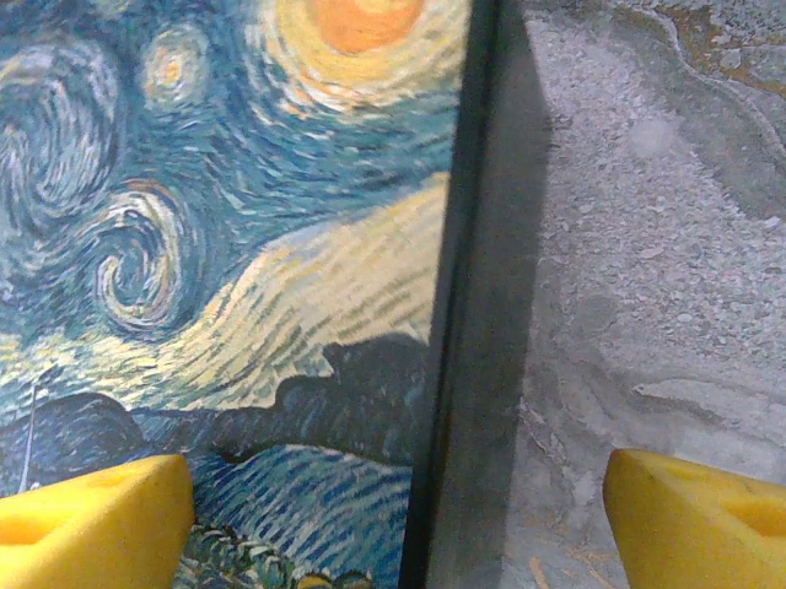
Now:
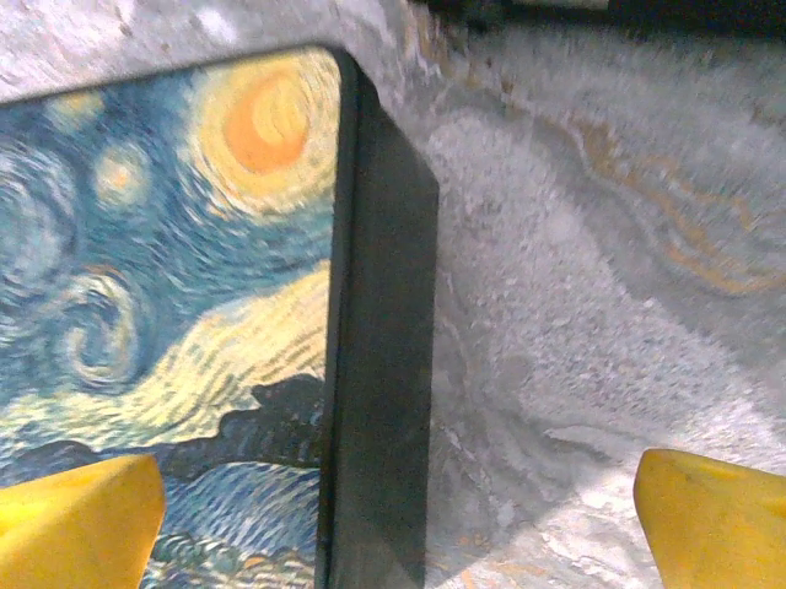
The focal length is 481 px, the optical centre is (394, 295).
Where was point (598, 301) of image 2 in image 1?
[701, 224]
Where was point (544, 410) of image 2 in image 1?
[632, 361]
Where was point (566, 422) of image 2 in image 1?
[662, 375]
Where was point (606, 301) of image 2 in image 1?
[711, 223]
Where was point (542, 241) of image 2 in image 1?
[625, 157]
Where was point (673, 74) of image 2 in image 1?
out of view
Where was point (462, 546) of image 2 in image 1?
[529, 528]
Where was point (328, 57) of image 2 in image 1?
out of view
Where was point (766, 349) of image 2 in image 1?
out of view
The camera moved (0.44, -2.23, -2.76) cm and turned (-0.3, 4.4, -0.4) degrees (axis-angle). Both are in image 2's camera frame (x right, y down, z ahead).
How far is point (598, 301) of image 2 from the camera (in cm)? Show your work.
Match in image 1: (701, 224)
Lens distortion: small
With the camera's turn undone = (701, 224) rotated by (0.3, -4.4, 0.4) degrees = (652, 227)
Disparity in y = 227 - 301 = -74 px
Pixels from centre = 227 - 295 = -68 px
Depth = (focal length * move down - pixels from centre * move ahead) / disparity = (481 * (-2.23) - (-68) * (-2.76)) / (-74) = (-1072.63 - 187.68) / (-74) = -1260.31 / (-74) = 17.0 cm
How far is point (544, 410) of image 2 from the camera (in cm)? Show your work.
Match in image 1: (632, 361)
Lens distortion: small
With the camera's turn undone = (632, 361) rotated by (0.3, -4.4, 0.4) degrees = (587, 358)
Disparity in y = 358 - 410 = -52 px
Pixels from centre = 358 - 295 = 63 px
Depth = (focal length * move down - pixels from centre * move ahead) / disparity = (481 * (-2.23) - 63 * (-2.76)) / (-52) = (-1072.63 - (-173.88)) / (-52) = -898.75 / (-52) = 17.3 cm
